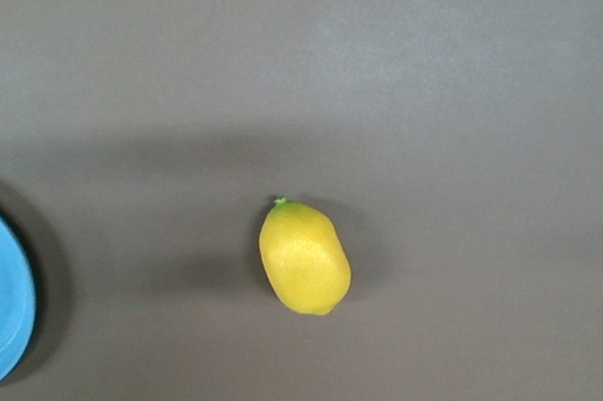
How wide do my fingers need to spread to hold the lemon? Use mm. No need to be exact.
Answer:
56 mm
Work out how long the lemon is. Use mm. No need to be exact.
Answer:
92 mm
